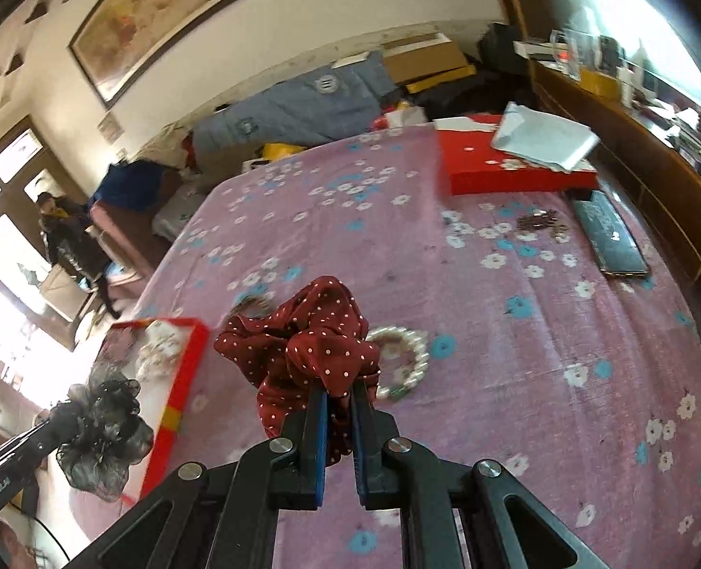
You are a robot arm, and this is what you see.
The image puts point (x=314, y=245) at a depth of 41 centimetres.
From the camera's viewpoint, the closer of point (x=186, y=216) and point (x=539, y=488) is point (x=539, y=488).
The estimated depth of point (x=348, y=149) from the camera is 59 centimetres.
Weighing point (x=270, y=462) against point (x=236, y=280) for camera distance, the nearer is point (x=270, y=462).
